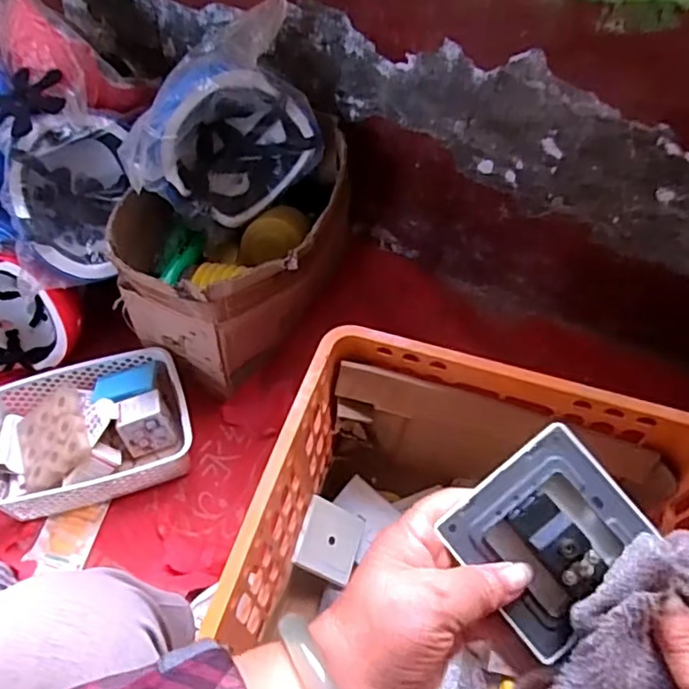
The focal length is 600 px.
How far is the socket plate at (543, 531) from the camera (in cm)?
29.6
